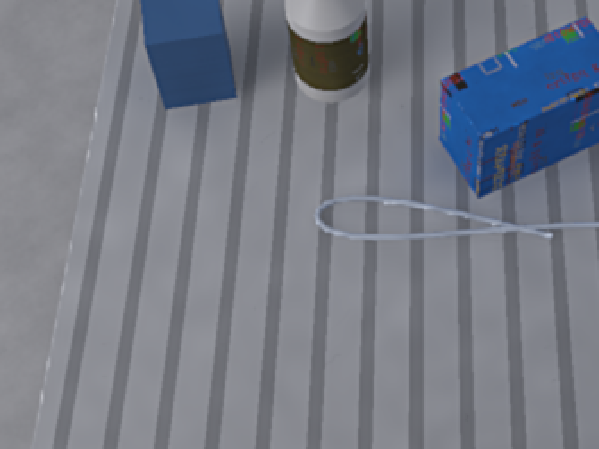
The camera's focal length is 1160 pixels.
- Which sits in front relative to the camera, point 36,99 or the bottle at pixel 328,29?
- Should be the bottle at pixel 328,29.
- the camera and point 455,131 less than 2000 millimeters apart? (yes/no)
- yes
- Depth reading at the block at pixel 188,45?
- 874 millimeters.
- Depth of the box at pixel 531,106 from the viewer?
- 811 millimeters or so.
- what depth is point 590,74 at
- Its depth is about 821 millimeters.
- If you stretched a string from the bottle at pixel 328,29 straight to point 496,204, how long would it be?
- They're about 182 millimeters apart.
